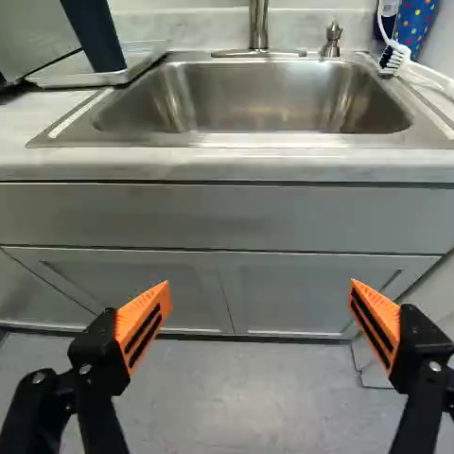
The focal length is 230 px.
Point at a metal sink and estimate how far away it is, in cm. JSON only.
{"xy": [258, 97], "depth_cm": 65.0}
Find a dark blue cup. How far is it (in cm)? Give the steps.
Position in the image: (97, 34)
Endpoints: (79, 40), (113, 25)
Size in pixels = sqrt((113 - 79)^2 + (40 - 25)^2) = 37 px
Actual size ≈ 7.6 cm
Depth = focal length * actual size / size in pixels = 230 * 7.6 / 37 = 47.2 cm
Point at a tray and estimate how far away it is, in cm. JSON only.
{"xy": [139, 64], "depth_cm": 51.5}
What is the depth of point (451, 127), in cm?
33.0
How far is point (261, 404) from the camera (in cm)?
83.4
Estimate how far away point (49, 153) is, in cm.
30.8
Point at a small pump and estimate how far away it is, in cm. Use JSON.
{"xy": [330, 43], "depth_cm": 60.3}
